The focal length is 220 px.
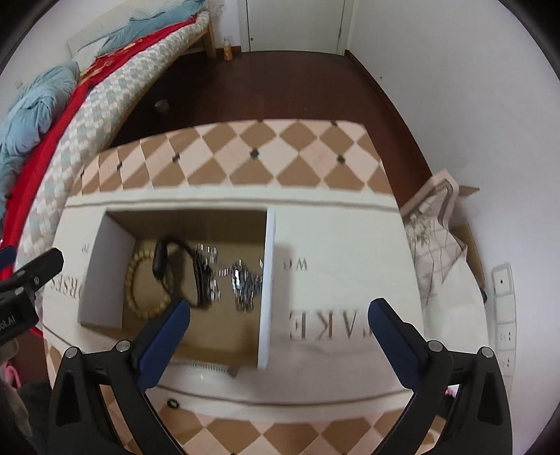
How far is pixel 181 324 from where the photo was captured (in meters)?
0.091

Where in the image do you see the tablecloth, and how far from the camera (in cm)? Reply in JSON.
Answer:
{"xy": [343, 224], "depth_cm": 24.1}

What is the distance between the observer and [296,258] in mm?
225

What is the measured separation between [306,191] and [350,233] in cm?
7.3

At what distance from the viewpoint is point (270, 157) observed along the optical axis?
0.277 meters

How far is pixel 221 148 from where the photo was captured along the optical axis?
0.932ft

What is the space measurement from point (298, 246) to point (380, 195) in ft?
0.438

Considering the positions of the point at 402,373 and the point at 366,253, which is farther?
the point at 366,253

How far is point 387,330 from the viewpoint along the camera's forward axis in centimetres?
8.1

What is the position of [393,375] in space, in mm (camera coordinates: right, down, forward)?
(124, 150, 174)

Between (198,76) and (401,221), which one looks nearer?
(401,221)

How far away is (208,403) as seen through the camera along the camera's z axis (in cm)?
16.3

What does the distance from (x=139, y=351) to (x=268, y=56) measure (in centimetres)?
200.2

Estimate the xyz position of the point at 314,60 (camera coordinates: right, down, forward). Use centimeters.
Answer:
(29.8, -145.4, 130.5)

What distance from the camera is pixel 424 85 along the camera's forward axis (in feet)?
2.066

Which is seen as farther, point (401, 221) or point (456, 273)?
point (456, 273)

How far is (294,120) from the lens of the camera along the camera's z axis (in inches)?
12.16

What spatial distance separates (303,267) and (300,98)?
115.9cm
